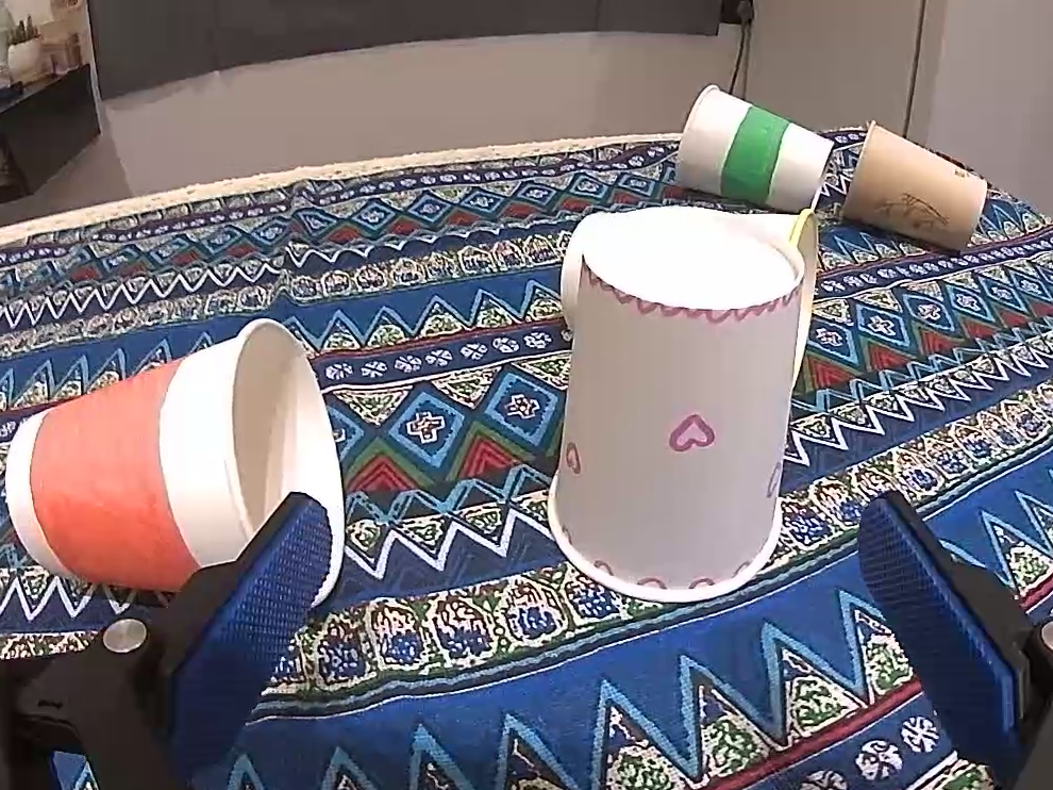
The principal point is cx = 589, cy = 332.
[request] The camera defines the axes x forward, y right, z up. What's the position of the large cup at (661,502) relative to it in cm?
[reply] (15.7, 1.7, -4.6)
